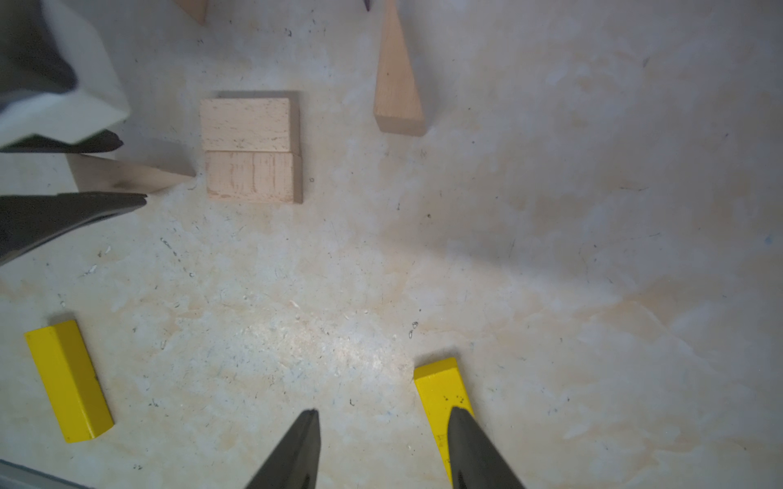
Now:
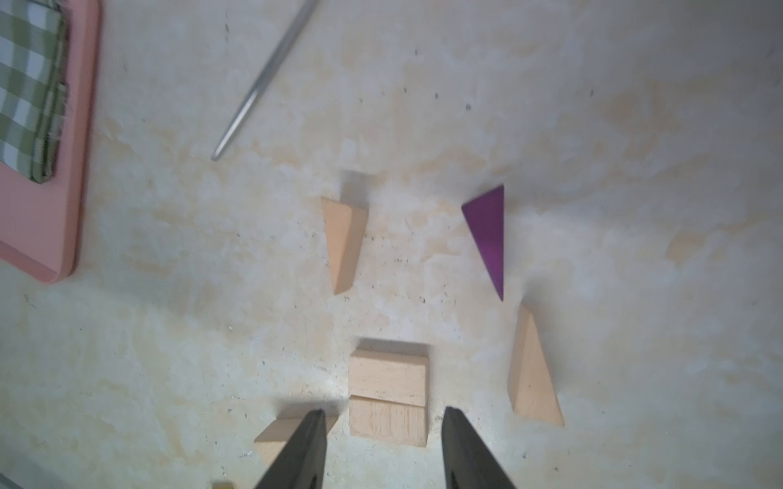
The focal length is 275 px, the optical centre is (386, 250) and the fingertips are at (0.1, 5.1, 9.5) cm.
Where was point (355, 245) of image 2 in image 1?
out of view
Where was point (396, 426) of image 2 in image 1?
[260, 179]
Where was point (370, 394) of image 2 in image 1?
[227, 145]
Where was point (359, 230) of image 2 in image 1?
out of view
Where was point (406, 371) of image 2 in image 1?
[268, 108]
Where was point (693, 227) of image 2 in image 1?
out of view
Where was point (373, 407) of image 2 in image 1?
[234, 159]
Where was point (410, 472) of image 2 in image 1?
[282, 252]
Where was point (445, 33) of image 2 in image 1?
out of view
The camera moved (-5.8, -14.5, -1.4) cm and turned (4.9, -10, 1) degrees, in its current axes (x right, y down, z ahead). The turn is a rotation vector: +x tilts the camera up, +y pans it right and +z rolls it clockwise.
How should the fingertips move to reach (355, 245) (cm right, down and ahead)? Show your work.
In image 1: out of view, so can't triangulate
Estimated depth ~ 20.2 cm
Right of the camera = (x - centre x) * depth / focal length = (355 - 386) * 20.2 / 275 = -2.3 cm
Down from the camera = (y - centre y) * depth / focal length = (245 - 250) * 20.2 / 275 = -0.4 cm
From the fingertips = (right, down, depth) - fingertips = (-2.3, -0.4, 20.2) - (0.1, 5.1, 9.5) = (-2.4, -5.5, 10.7) cm
Between the fingers? no
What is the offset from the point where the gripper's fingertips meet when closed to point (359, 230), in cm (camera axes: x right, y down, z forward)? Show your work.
In image 1: out of view, so can't triangulate
Estimated depth ~ 20.1 cm
Right of the camera = (x - centre x) * depth / focal length = (359 - 386) * 20.1 / 275 = -2.0 cm
Down from the camera = (y - centre y) * depth / focal length = (230 - 250) * 20.1 / 275 = -1.5 cm
From the fingertips = (right, down, depth) - fingertips = (-2.0, -1.5, 20.1) - (0.1, 5.1, 9.5) = (-2.1, -6.6, 10.6) cm
Between the fingers? no
